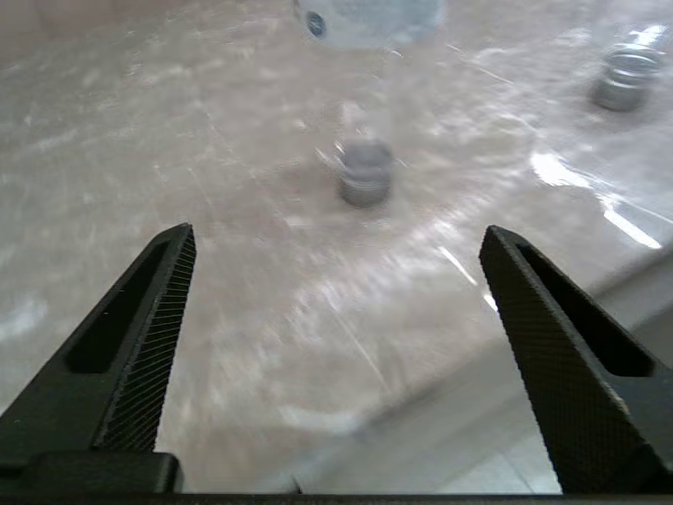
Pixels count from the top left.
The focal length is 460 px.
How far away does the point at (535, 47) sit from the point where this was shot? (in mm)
415 mm
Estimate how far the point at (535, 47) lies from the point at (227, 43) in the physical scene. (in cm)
29.1 cm
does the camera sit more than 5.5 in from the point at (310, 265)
Yes
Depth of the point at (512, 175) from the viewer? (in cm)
30.9 cm
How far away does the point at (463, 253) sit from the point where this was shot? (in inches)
10.6 in
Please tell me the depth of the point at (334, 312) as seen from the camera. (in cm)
24.6 cm
